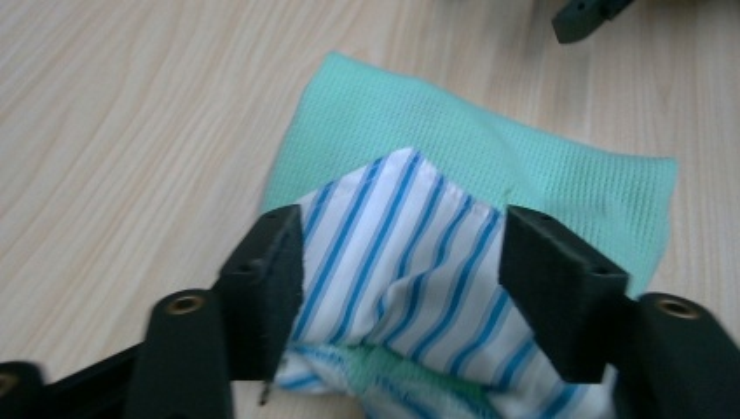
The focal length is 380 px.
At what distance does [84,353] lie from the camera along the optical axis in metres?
0.15

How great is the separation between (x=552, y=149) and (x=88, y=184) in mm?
221

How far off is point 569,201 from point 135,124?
214 mm

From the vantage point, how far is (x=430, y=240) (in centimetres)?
14.5

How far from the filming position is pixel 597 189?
0.530 ft

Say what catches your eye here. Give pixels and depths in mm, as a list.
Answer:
- mint-green waffle-weave cloth (526, 166): 171 mm

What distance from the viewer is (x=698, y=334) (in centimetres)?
5.7

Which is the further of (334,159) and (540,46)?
(540,46)

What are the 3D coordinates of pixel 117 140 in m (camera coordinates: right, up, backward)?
(-0.128, 0.035, -0.191)

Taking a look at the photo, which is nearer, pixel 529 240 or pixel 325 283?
pixel 529 240

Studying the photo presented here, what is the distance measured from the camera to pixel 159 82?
0.21 metres

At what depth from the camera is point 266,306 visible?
0.07m

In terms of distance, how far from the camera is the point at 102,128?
194 mm

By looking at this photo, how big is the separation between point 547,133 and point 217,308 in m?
0.17

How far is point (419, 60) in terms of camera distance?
8.63 inches

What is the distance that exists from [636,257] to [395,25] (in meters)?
0.18

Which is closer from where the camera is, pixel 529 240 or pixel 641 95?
pixel 529 240

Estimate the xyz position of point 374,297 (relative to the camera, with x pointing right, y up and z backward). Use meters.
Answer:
(0.001, -0.032, -0.139)
